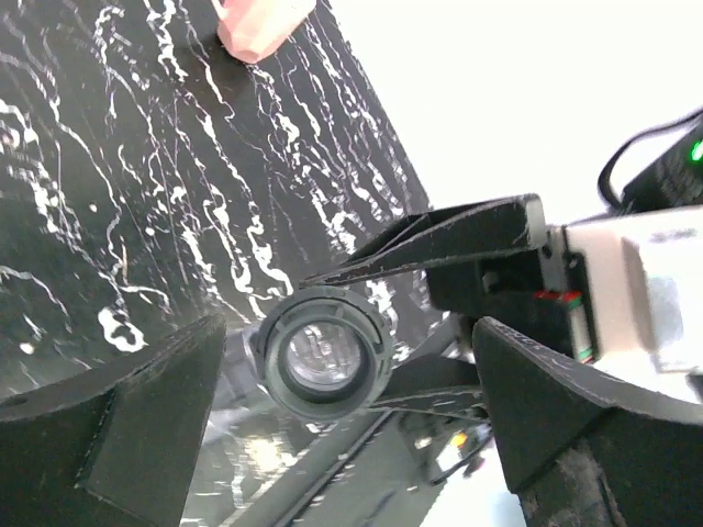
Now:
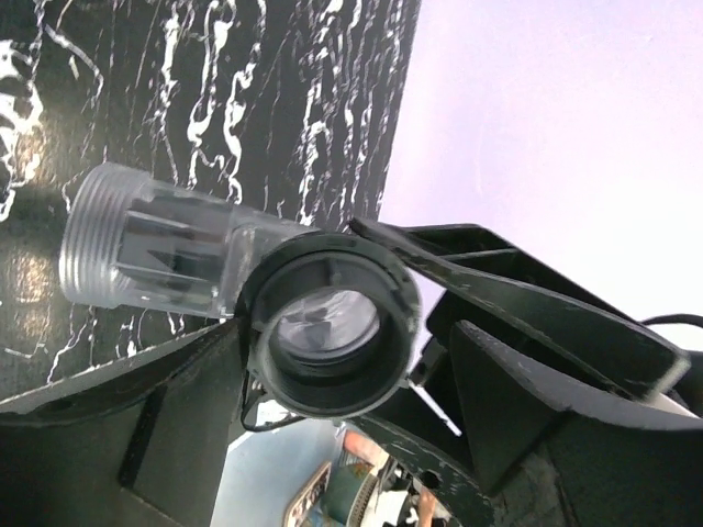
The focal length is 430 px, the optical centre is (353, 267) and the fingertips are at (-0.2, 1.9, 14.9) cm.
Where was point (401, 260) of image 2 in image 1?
[333, 285]
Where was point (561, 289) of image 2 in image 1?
[445, 217]
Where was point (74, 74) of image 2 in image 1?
[147, 302]
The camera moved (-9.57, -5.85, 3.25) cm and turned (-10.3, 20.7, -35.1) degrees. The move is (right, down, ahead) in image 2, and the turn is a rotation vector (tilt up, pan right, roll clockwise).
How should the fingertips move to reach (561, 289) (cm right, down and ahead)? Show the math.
Same point in image 1: (445, 217)
Lens distortion: small
Without the rotation = (445, 217) rotated by (10.3, -20.7, 35.1) degrees = (333, 159)
Shift in x = 333 - 561 = -228 px
Pixels from centre = 333 - 353 = -20 px
Depth = (focal length * move right - pixels from centre * move ahead) / shift = (430 * (-9.57) - (-20) * 3.25) / (-228) = (-4115.1 - (-65)) / (-228) = -4050.1 / (-228) = 17.8 cm
Right of the camera = (x - centre x) * depth / focal length = (561 - 353) * 17.8 / 430 = 8.6 cm
Down from the camera = (y - centre y) * depth / focal length = (289 - 267) * 17.8 / 430 = 0.9 cm
From the fingertips = (right, down, depth) - fingertips = (8.6, 0.9, 17.8) - (-0.2, 1.9, 14.9) = (8.8, -1.0, 2.9) cm
Between the fingers? no
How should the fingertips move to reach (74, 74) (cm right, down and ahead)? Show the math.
Same point in image 1: (147, 302)
Lens distortion: small
Without the rotation = (147, 302) rotated by (10.3, -20.7, 35.1) degrees = (-45, 3)
Shift in x = -45 - 74 = -119 px
Pixels from centre = -45 - 353 = -398 px
Depth = (focal length * move right - pixels from centre * move ahead) / shift = (430 * (-9.57) - (-398) * 3.25) / (-119) = (-4115.1 - (-1293.5)) / (-119) = -2821.6 / (-119) = 23.7 cm
Right of the camera: about -15.6 cm
Down from the camera: about -10.9 cm
From the fingertips = (right, down, depth) - fingertips = (-15.6, -10.9, 23.7) - (-0.2, 1.9, 14.9) = (-15.4, -12.8, 8.8) cm
Between the fingers? no
